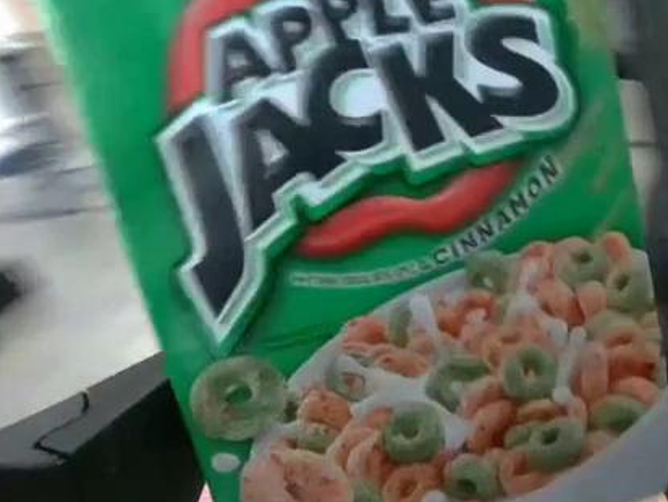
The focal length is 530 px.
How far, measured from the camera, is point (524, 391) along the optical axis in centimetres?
7.2

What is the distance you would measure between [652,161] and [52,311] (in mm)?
2960

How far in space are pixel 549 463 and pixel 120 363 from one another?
2355 millimetres

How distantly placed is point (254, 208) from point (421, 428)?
39 mm

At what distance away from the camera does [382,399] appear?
0.07 metres

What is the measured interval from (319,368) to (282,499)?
2.0cm

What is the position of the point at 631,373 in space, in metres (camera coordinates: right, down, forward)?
(0.043, 0.018, 0.071)

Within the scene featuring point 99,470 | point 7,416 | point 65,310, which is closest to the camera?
point 99,470

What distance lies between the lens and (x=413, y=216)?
0.07 metres

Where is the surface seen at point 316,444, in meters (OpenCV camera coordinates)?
(-0.002, 0.028, 0.075)

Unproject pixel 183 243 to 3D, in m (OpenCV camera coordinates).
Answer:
(-0.020, -0.001, 0.073)

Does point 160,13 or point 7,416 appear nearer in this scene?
point 160,13

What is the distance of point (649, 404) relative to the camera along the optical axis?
7.2cm

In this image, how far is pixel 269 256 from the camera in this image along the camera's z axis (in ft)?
0.24

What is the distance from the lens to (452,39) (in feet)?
0.23

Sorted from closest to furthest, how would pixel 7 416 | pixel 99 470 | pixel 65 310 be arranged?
1. pixel 99 470
2. pixel 7 416
3. pixel 65 310

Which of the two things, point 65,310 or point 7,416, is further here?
point 65,310

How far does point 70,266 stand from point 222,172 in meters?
3.44

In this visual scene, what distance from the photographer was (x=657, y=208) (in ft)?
0.99

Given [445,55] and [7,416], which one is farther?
[7,416]

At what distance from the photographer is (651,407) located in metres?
0.07

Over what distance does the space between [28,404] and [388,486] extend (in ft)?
8.19

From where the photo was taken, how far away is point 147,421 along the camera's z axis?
0.07 meters
